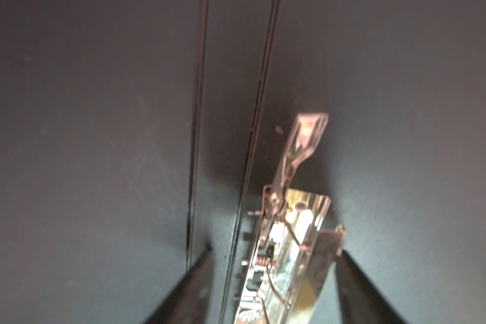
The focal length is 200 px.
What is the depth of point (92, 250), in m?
0.10
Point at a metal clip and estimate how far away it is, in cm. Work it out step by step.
Pixel: (294, 252)
Opposite edges: (258, 219), (344, 237)
Apparent span = √((344 - 258)² + (237 - 219)²) = 88 px
Physical span ≈ 3.5 cm
Distance = focal length × physical span / apparent span = 200 × 3.5 / 88 = 8.0 cm
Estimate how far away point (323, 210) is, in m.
0.09
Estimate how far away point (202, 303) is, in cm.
8.2
